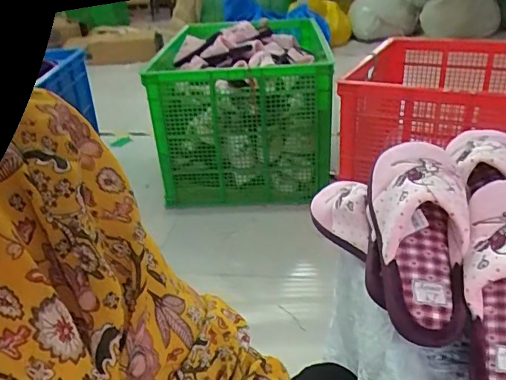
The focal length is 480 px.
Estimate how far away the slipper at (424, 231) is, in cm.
50.8
